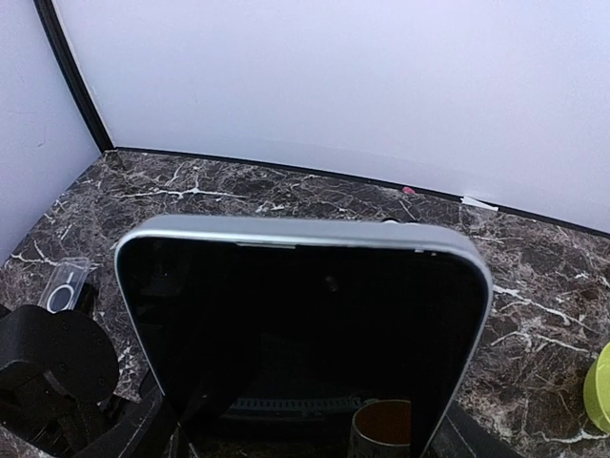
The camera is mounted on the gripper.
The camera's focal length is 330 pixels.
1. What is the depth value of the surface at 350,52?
In this image, the depth of the surface at 350,52 is roughly 39.5 centimetres.
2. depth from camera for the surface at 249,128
From the lens, the surface at 249,128 is about 55.5 centimetres away.
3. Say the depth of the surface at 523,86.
Along the camera's viewing axis, the surface at 523,86 is 32.7 centimetres out.
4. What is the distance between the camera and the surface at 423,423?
The surface at 423,423 has a depth from the camera of 6.9 centimetres.
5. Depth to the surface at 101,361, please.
The surface at 101,361 appears at a camera distance of 15.6 centimetres.
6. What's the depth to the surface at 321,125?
The range from the camera to the surface at 321,125 is 49.9 centimetres.
